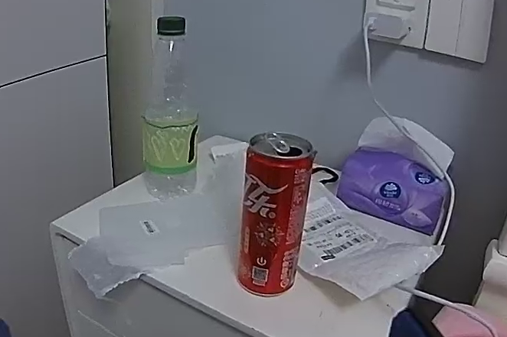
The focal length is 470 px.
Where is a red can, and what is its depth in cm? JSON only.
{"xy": [274, 215], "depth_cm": 37.6}
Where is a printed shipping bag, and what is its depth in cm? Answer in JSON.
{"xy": [364, 254], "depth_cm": 42.5}
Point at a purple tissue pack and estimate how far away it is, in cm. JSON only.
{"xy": [395, 189], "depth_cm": 51.0}
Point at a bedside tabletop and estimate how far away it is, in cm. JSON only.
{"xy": [326, 320], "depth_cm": 39.1}
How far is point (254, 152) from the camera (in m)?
0.367
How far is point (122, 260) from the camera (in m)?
0.450
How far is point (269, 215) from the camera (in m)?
0.379
